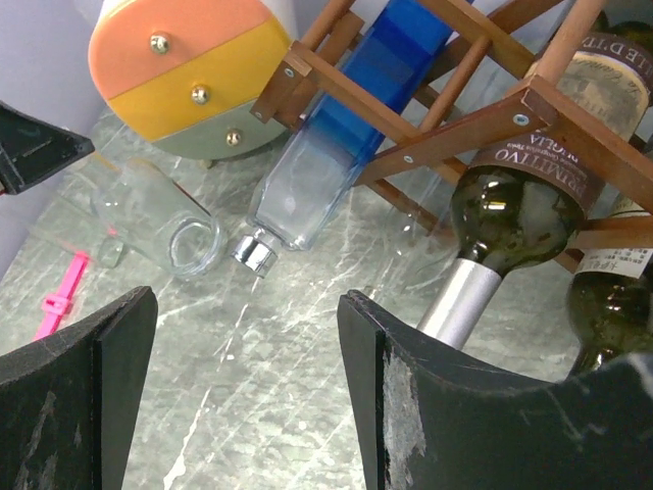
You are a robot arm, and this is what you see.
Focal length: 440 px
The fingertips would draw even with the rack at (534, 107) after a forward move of 10.0 centimetres.
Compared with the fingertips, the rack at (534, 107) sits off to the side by 13.2 centimetres right.
